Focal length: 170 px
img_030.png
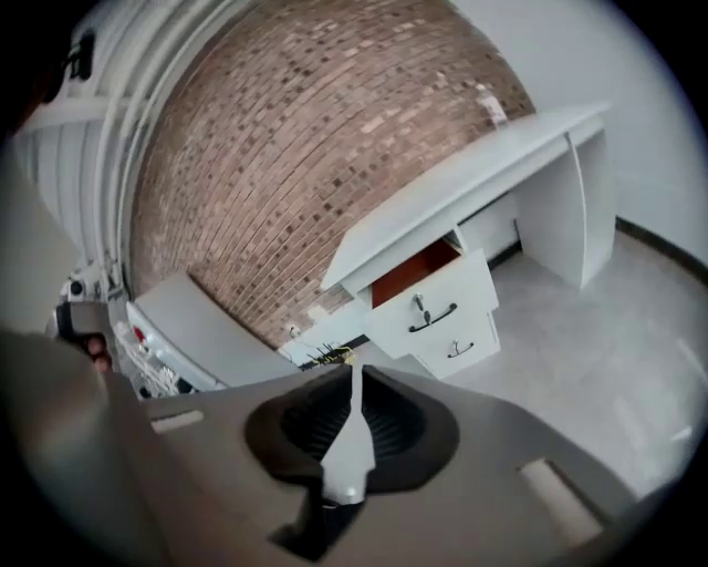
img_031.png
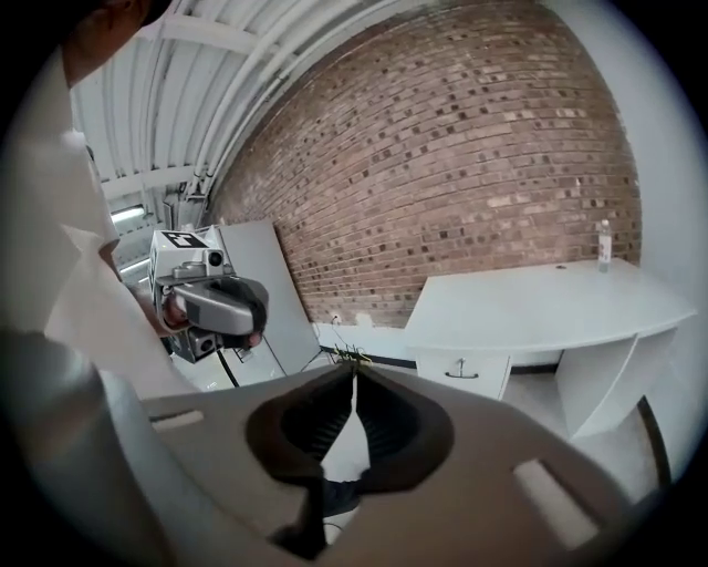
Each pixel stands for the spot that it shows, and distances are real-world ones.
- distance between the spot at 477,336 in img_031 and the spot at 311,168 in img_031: 1.413 m
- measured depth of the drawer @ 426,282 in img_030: 0.316 m
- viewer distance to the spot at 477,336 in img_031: 0.412 m
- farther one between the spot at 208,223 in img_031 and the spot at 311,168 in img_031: the spot at 208,223 in img_031
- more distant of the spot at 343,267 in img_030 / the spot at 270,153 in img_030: the spot at 270,153 in img_030
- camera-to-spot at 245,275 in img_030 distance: 1.119 m
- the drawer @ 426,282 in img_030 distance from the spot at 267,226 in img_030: 0.987 m
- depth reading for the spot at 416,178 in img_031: 0.815 m
